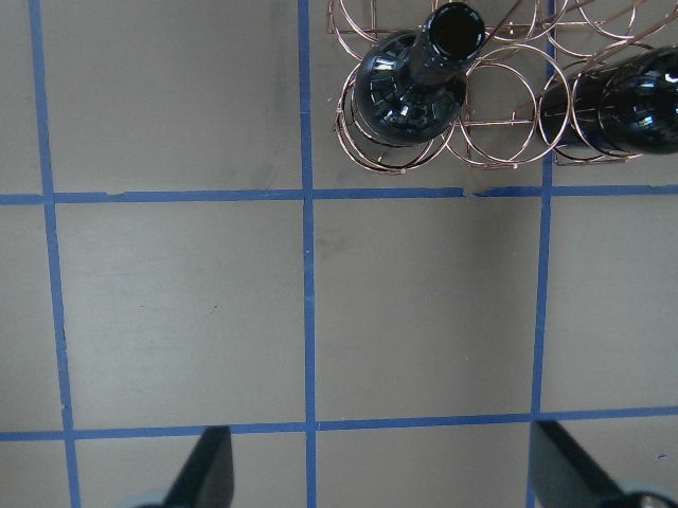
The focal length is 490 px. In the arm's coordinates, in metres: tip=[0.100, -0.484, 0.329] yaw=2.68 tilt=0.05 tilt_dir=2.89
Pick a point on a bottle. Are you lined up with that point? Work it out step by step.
Bottle: pixel (410, 78)
Where the gripper would land: (339, 285)
Error right in the image ≈ 0.033 m
Error up in the image ≈ 0.146 m
Image right, in the arm's axes = (cos(yaw), sin(yaw)) = (cos(2.68), sin(2.68)) = (-0.895, 0.445)
Image up, in the arm's axes = (-sin(yaw), cos(yaw)) = (-0.445, -0.895)
Move = error right × image right + error up × image up = 0.033 × (-0.895, 0.445) + 0.146 × (-0.445, -0.895) = (-0.095, -0.116) m
New position = tip + move = (0.100, -0.484) + (-0.095, -0.116) = (0.005, -0.600) m
Distance to move = √((-0.095)² + (-0.116)²) = 0.150 m
Lined up (within 0.02 m)? 0.150 ≥ 0.02, so no
